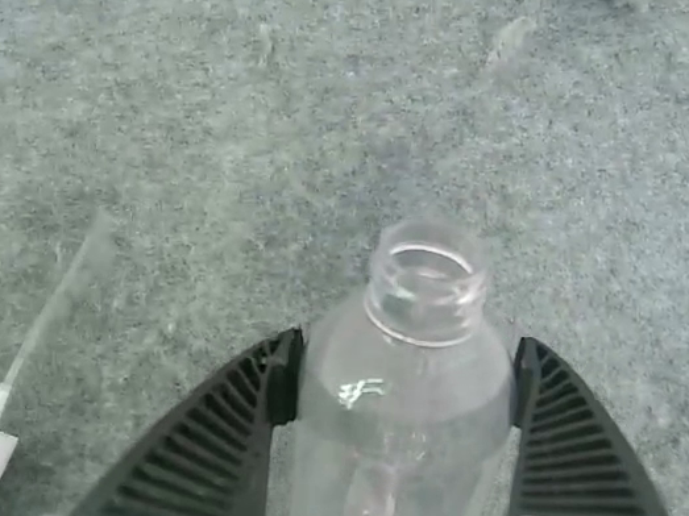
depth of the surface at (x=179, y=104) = 30 cm
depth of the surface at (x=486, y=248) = 30 cm
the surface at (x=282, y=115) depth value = 30 cm
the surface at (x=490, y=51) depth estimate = 34 cm
